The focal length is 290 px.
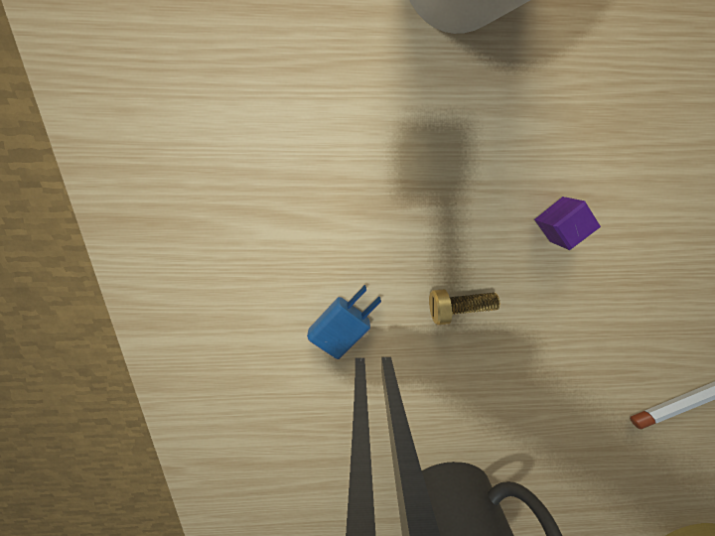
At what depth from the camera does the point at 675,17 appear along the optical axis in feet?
0.493

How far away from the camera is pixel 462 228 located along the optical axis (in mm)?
185

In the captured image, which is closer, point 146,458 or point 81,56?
point 81,56

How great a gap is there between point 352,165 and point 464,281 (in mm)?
106

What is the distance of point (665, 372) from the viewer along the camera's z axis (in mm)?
238

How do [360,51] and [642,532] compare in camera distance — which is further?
[642,532]

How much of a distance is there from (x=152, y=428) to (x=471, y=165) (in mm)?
301

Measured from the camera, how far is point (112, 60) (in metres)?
0.145

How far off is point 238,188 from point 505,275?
17.9 centimetres

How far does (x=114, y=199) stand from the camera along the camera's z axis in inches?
6.63

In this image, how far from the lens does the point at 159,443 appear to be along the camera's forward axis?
0.782 ft

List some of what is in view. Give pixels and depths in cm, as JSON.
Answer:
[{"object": "bolt", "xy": [459, 305], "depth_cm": 18.8}, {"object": "block", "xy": [567, 222], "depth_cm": 16.6}, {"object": "charger", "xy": [341, 326], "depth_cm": 18.9}]

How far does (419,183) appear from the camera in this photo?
17.4cm

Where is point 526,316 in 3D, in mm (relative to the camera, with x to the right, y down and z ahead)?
(122, 35, 212)

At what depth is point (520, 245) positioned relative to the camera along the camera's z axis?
0.191m

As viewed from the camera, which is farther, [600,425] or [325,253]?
[600,425]

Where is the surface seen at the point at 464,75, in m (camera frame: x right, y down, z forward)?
(0.056, -0.101, 0.155)

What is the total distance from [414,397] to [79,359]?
59.55 inches
